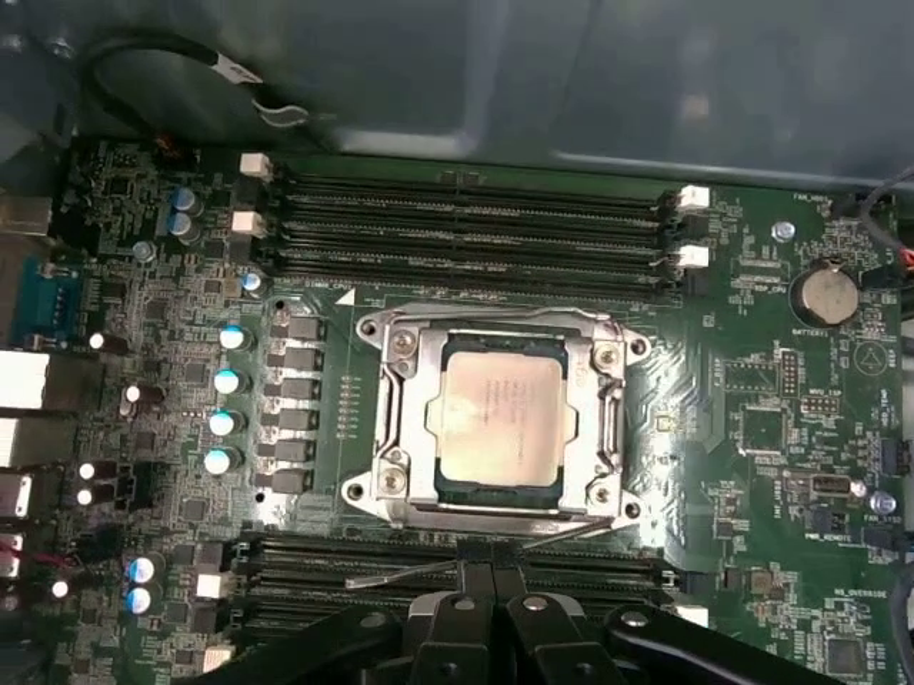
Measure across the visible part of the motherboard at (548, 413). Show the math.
True size ≈ 29.3 cm
Opposite edges: (54, 413), (900, 413)
Apparent size = 900 - 54 = 846 px
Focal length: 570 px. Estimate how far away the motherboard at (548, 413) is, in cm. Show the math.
Depth = focal length * true size / apparent size = 570 * 29.3 / 846 = 19.7 cm
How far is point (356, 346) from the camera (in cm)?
20.0
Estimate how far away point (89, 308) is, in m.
0.200
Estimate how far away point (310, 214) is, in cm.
20.2
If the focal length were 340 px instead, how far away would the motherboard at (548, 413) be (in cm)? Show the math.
Depth = focal length * true size / apparent size = 340 * 29.3 / 846 = 11.8 cm
